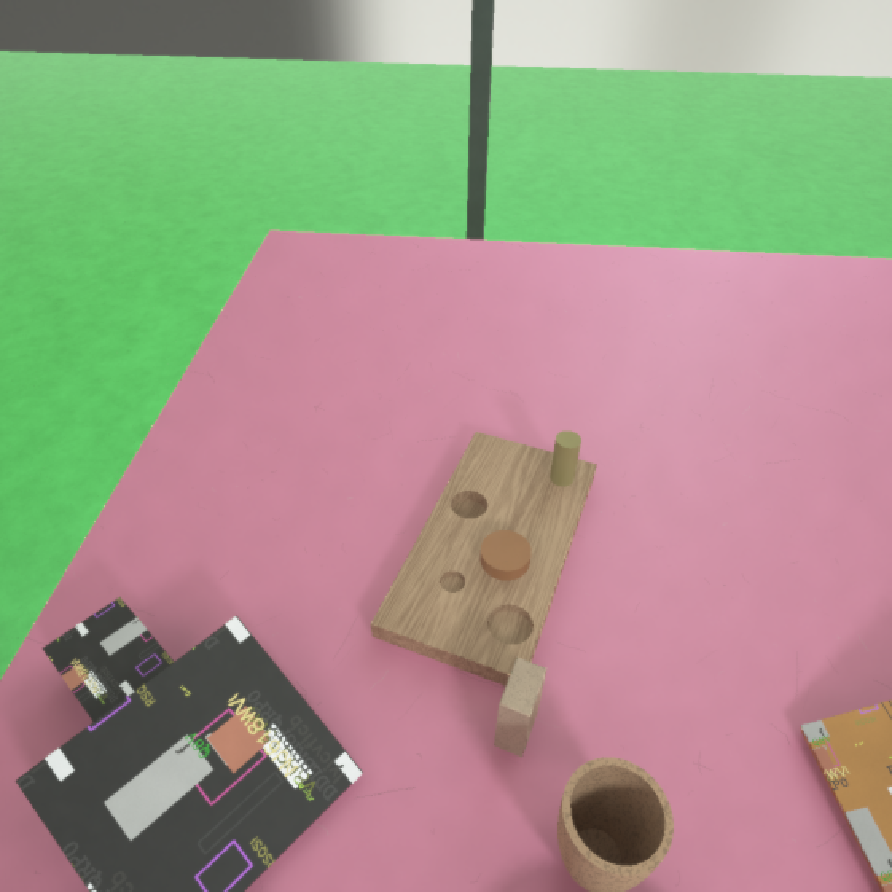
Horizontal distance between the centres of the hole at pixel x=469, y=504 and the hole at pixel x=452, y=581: 3in
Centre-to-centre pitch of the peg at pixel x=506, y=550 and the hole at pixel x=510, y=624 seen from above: 2in
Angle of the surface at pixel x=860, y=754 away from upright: 67°
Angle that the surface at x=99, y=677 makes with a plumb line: 90°
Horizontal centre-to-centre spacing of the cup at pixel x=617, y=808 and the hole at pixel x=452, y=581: 8in
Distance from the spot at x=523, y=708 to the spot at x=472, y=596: 5in
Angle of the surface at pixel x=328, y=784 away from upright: 69°
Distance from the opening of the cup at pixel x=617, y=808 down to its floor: 3in
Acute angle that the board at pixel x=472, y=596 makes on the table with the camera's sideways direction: 68°
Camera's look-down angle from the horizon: 44°
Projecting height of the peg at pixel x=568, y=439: 2in
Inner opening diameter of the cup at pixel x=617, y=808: 2in
